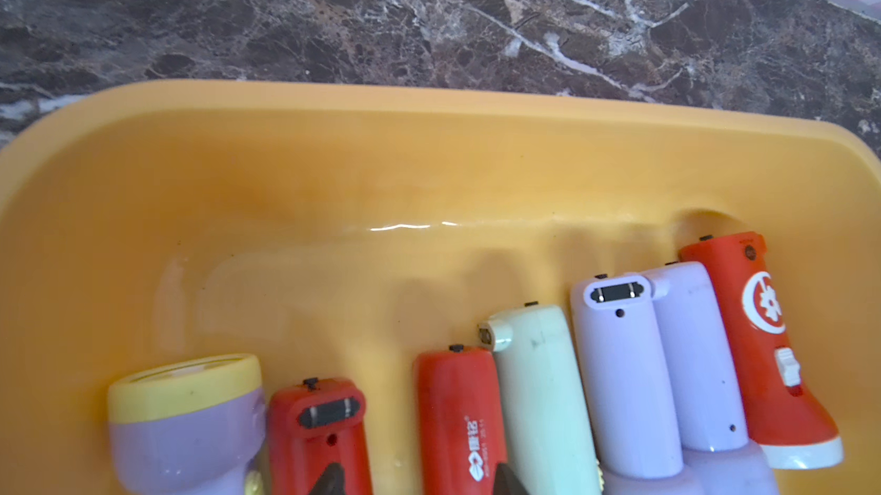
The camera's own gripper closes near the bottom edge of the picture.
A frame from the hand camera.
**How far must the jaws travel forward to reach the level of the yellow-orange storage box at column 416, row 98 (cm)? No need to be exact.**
6 cm

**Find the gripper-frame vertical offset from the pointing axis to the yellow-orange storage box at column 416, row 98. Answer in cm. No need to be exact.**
Up: 9 cm

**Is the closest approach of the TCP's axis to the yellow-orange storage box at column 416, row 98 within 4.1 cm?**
Nope

